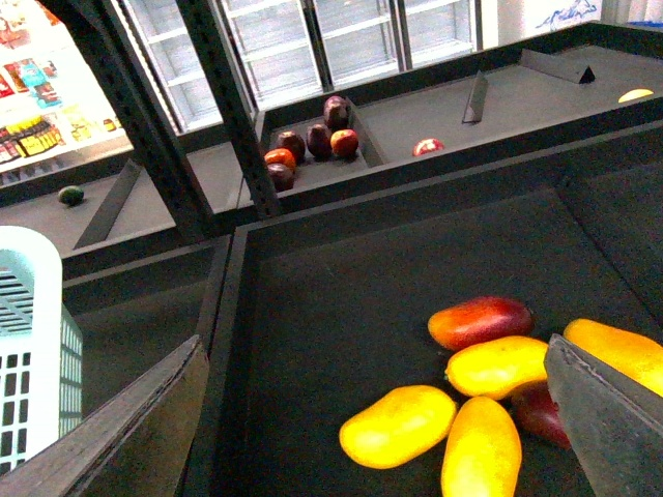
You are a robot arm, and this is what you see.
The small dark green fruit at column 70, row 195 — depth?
55.5 in.
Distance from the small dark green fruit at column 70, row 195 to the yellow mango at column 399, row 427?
56.6 in.
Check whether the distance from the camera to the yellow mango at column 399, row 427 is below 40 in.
Yes.
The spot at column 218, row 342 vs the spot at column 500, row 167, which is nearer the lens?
The spot at column 218, row 342.
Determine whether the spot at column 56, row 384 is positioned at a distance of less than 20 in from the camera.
Yes.
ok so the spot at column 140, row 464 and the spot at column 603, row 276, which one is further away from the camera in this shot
The spot at column 603, row 276.
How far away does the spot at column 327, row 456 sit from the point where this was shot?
18.1 in.
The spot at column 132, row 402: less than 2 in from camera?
No.
